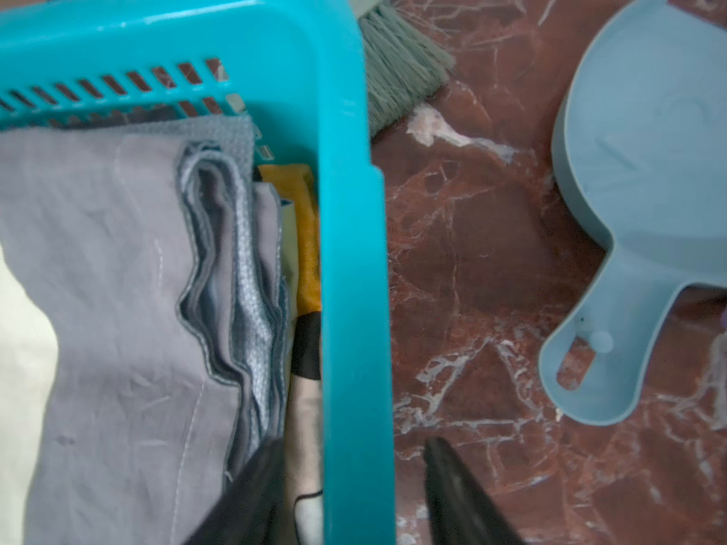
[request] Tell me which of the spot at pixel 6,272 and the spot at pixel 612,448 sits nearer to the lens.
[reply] The spot at pixel 6,272
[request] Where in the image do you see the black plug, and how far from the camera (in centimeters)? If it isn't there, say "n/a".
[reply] n/a
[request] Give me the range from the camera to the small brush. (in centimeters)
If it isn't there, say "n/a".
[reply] 18.6 centimetres
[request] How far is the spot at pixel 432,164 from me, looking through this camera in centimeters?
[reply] 18.4 centimetres
